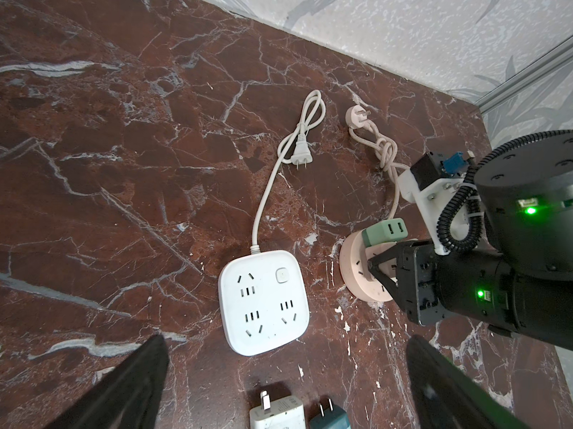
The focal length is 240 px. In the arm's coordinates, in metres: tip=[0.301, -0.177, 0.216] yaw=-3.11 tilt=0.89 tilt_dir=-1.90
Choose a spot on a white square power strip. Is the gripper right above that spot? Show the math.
White square power strip: at (264, 301)
Where the gripper would land: (214, 324)
Error right in the image ~ 0.048 m
Error up in the image ~ 0.023 m
Image right, in the arm's axes = (cos(yaw), sin(yaw)) = (cos(-3.11), sin(-3.11)) = (-1.000, -0.032)
Image up, in the arm's axes = (-sin(yaw), cos(yaw)) = (0.032, -1.000)
Move = error right * image right + error up * image up = 0.048 * (-1.000, -0.032) + 0.023 * (0.032, -1.000) = (-0.047, -0.025) m
Target = tip + move = (0.301, -0.177) + (-0.047, -0.025) = (0.254, -0.202) m
Distance to move = sqrt((-0.047)**2 + (-0.025)**2) = 0.053 m
Lined up (within 0.02 m)? 0.053 >= 0.02, so no
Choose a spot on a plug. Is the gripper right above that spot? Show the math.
Plug: at (357, 113)
Where the gripper would land: (214, 324)
Error right in the image ~ 0.210 m
Error up in the image ~ 0.318 m
Image right, in the arm's axes = (cos(yaw), sin(yaw)) = (cos(-3.11), sin(-3.11)) = (-1.000, -0.032)
Image up, in the arm's axes = (-sin(yaw), cos(yaw)) = (0.032, -1.000)
Move = error right * image right + error up * image up = 0.210 * (-1.000, -0.032) + 0.318 * (0.032, -1.000) = (-0.200, -0.325) m
Target = tip + move = (0.301, -0.177) + (-0.200, -0.325) = (0.101, -0.502) m
Distance to move = sqrt((-0.200)**2 + (-0.325)**2) = 0.382 m
Lined up (within 0.02 m)? 0.382 >= 0.02, so no
